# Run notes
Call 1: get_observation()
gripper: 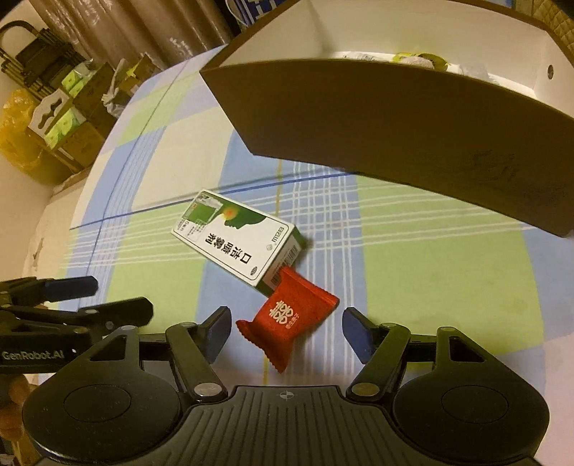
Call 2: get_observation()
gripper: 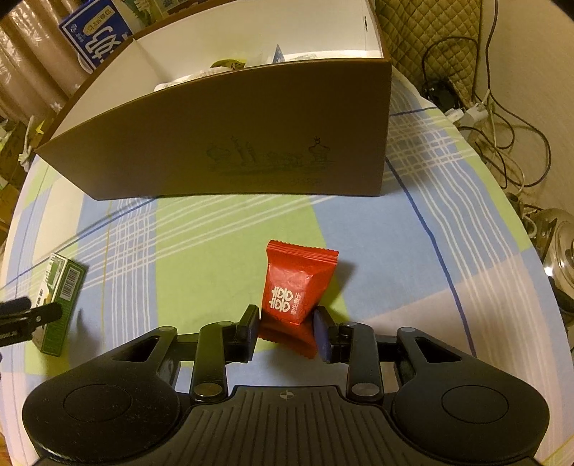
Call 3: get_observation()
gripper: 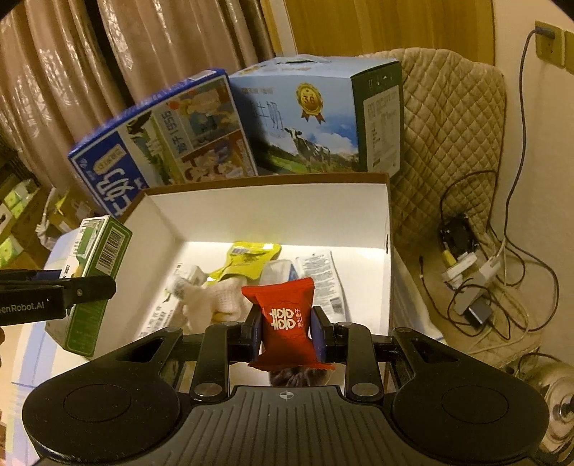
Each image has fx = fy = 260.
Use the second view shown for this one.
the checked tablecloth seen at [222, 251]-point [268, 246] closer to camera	Point [268, 246].
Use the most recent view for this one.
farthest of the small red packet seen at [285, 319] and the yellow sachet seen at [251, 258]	The yellow sachet.
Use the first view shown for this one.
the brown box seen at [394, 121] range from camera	15.8 cm.
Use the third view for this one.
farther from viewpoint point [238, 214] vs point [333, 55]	Point [333, 55].
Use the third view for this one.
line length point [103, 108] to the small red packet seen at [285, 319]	156.2 cm.
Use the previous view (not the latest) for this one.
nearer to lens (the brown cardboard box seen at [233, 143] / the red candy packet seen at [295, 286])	The red candy packet.
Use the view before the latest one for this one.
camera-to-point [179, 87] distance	11.9 cm.
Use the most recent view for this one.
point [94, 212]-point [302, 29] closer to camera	Point [302, 29].
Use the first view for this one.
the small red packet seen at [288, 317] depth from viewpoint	17.9 cm.
